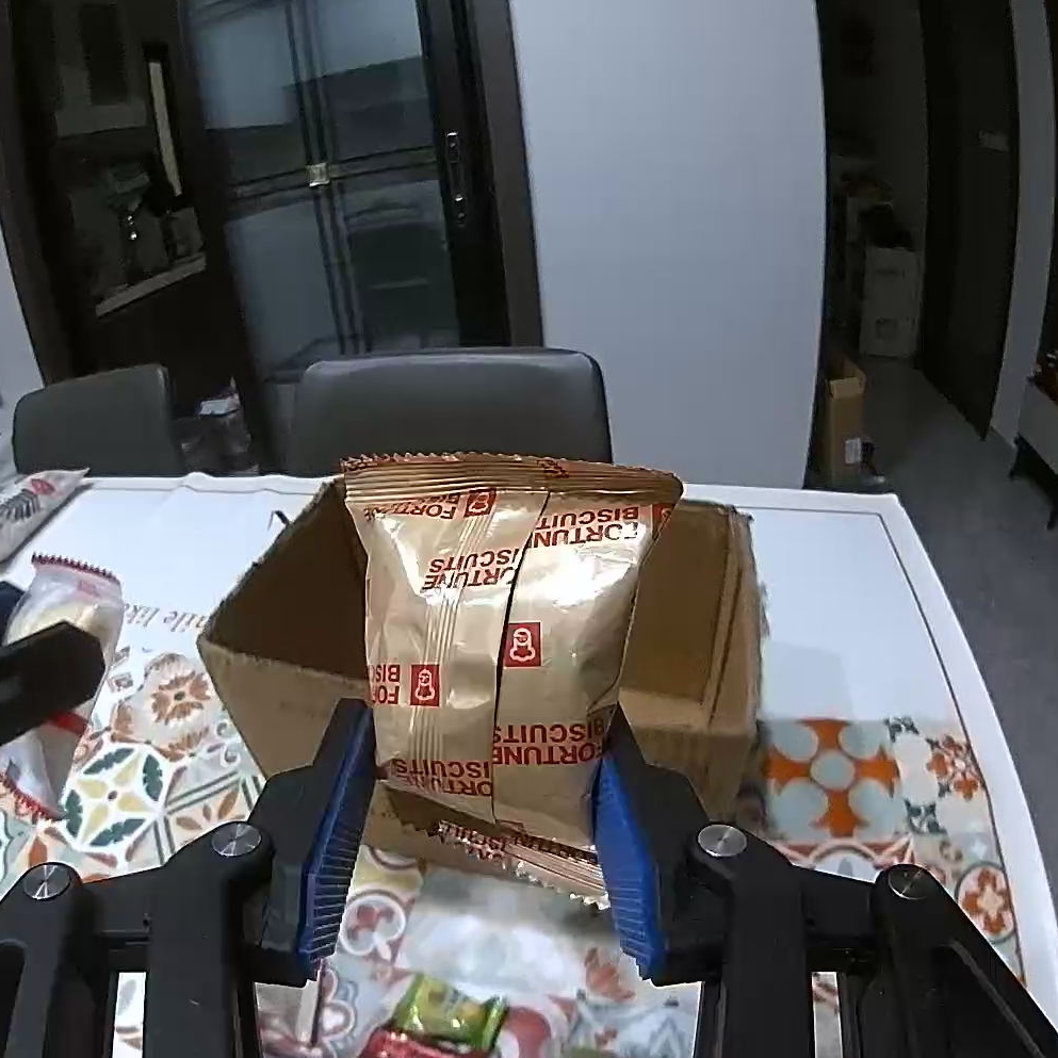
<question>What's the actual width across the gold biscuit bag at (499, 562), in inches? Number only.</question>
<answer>1.8</answer>
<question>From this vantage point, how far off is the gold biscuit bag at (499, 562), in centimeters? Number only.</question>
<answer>10.6</answer>
